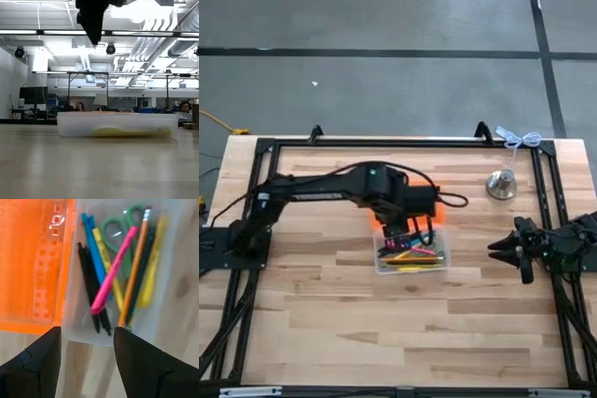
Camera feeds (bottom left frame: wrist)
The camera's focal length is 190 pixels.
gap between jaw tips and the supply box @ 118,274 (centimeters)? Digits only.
18.9
